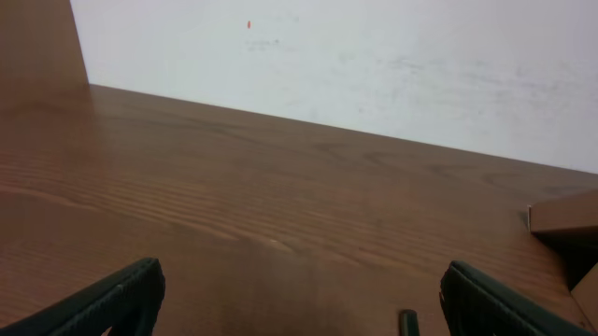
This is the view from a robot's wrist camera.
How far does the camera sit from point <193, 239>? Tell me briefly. Point <193, 239> lies at roughly 32.8 centimetres from the camera.
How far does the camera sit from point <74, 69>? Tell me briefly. Point <74, 69> lies at roughly 65.2 centimetres from the camera.
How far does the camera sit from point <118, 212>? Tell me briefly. Point <118, 212> lies at roughly 35.0 centimetres from the camera.
